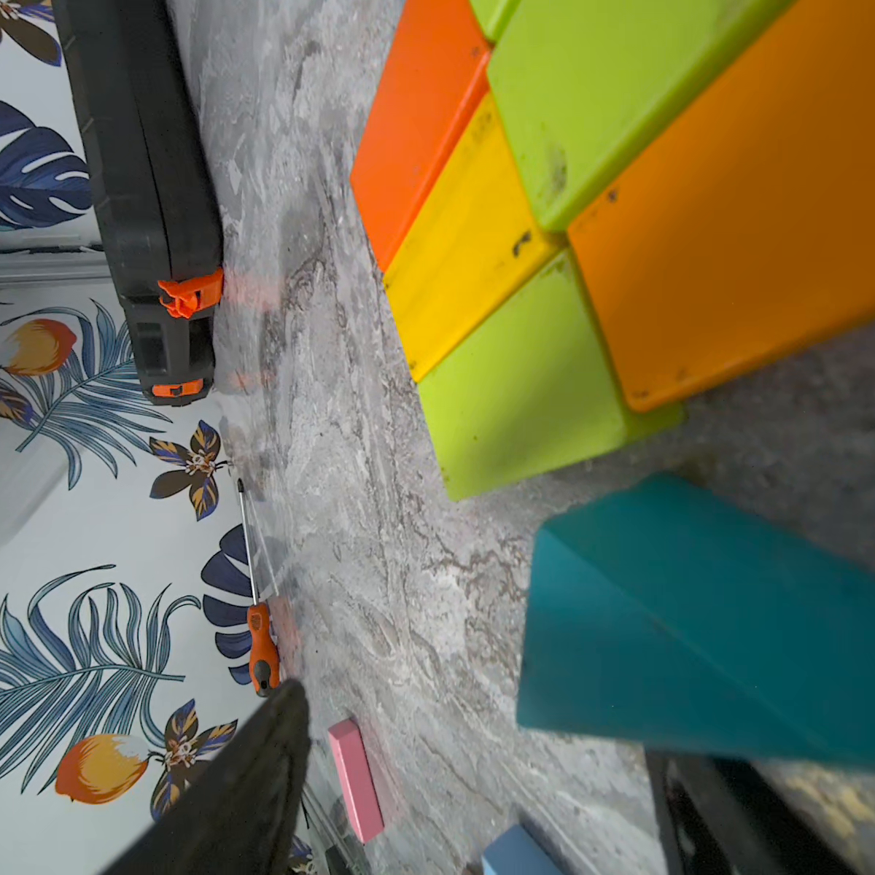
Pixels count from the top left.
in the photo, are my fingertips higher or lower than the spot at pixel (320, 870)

higher

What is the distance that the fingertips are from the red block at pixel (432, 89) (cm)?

about 11.3 cm

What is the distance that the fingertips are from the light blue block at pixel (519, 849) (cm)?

about 8.4 cm

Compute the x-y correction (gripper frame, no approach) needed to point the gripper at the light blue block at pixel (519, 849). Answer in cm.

right: 1.1 cm; down: 8.2 cm

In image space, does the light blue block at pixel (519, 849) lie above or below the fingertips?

below

